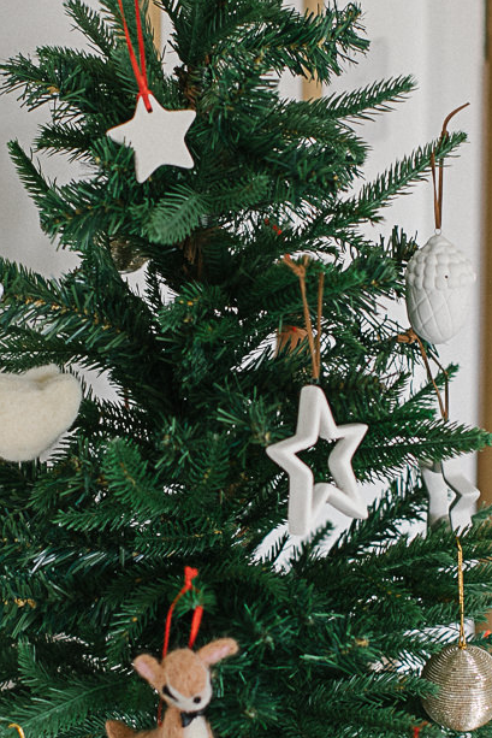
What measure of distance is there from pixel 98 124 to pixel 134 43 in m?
0.06

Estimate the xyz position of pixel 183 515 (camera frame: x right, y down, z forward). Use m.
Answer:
(-0.03, 0.08, 0.91)

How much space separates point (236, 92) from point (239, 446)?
192 mm

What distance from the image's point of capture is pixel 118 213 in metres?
0.91

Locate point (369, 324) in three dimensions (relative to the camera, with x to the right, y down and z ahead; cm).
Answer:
(8, -3, 117)

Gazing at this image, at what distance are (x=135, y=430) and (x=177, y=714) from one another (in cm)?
21

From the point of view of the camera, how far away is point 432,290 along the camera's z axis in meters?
0.99

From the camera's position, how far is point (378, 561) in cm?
95

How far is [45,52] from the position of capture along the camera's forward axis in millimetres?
976

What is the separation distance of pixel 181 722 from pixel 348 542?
19 centimetres

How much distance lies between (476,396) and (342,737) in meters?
0.88

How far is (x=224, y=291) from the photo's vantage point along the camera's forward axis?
0.97 meters

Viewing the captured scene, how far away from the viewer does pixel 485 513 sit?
102 centimetres

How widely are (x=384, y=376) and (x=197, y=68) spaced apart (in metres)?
0.21

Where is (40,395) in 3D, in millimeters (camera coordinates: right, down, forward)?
(-111, 14, 926)

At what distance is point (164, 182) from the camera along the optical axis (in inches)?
36.8

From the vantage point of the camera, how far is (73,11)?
1020 millimetres

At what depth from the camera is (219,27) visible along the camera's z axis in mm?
953

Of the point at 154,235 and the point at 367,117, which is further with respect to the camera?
the point at 367,117
